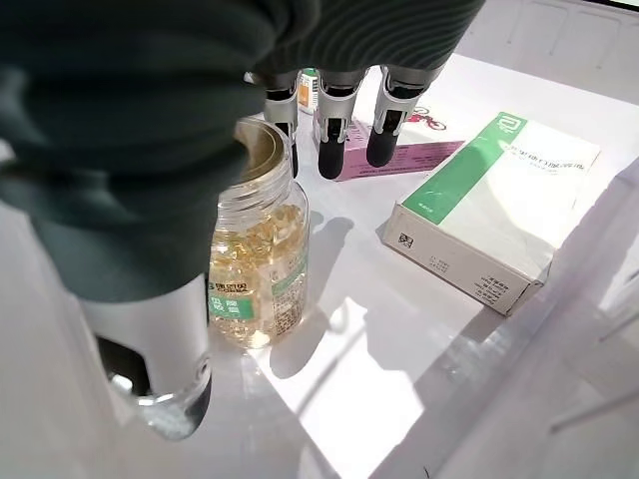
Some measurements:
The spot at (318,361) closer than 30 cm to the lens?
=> Yes.
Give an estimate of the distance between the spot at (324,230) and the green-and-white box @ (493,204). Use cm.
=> 10.4 cm.
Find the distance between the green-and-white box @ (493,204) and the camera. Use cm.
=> 18.2 cm.
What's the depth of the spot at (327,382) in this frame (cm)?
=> 14.7 cm.
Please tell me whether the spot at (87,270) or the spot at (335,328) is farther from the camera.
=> The spot at (335,328).
